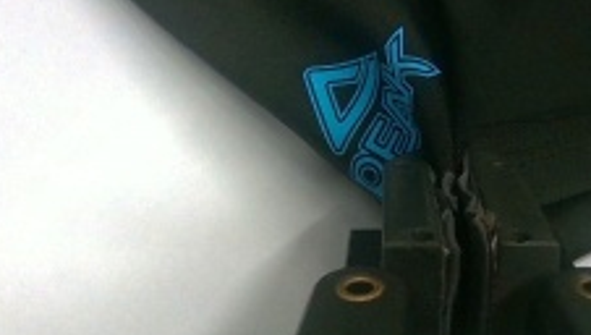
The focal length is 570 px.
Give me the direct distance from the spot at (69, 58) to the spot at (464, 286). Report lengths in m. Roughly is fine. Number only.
0.12
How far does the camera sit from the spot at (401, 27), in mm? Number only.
126
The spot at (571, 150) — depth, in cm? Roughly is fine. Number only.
12
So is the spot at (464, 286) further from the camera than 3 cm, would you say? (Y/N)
Y
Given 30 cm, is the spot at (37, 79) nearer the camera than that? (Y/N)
Y
